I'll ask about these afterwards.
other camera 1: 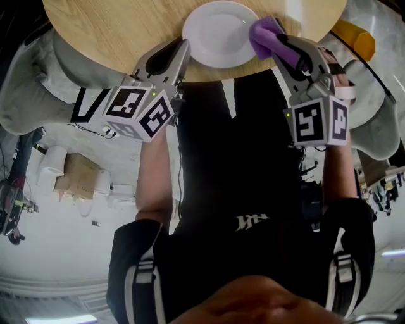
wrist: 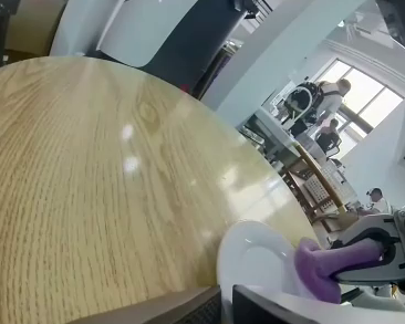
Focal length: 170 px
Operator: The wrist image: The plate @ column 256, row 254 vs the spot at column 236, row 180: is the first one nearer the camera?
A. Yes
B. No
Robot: A
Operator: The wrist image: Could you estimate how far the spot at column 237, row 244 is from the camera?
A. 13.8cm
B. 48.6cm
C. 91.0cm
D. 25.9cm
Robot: A
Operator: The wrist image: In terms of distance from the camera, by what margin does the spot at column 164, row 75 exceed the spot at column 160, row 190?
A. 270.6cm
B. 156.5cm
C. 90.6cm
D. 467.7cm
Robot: C
